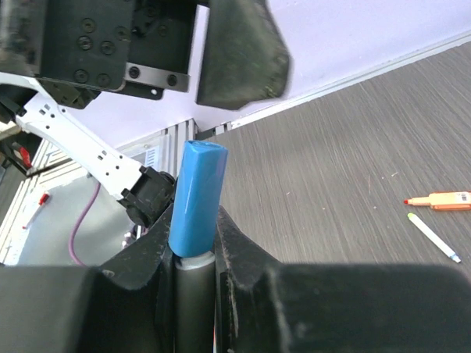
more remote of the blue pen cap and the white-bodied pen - the white-bodied pen
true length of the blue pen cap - 3 centimetres
